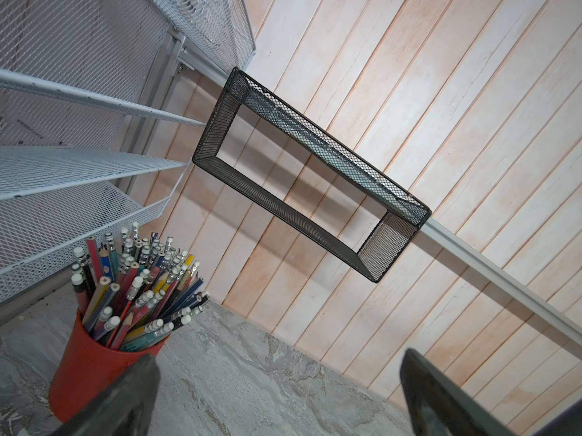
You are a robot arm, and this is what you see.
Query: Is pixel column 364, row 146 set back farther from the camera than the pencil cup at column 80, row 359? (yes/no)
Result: yes
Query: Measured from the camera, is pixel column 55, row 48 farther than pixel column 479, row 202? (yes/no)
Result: no
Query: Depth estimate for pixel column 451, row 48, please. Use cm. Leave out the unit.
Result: 44.6
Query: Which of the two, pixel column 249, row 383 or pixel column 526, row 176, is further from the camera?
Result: pixel column 526, row 176
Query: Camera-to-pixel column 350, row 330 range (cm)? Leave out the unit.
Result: 57.3
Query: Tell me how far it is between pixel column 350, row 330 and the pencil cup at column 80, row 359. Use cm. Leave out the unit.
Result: 50.4
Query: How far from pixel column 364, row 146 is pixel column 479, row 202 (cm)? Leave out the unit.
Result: 26.6
